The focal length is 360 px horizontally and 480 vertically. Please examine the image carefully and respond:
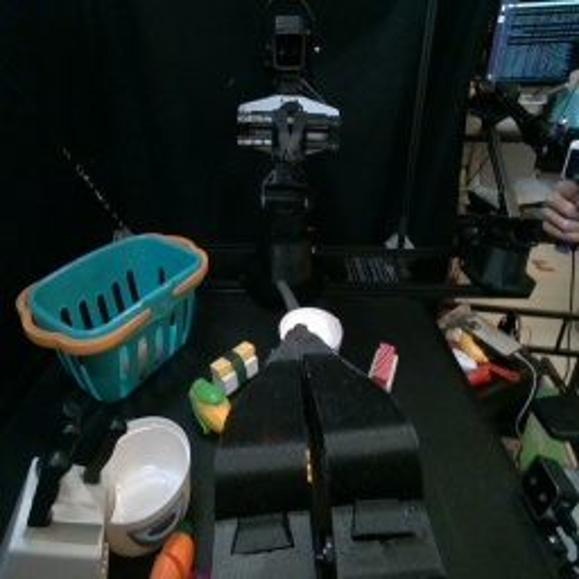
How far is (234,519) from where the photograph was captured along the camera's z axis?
7.3 centimetres
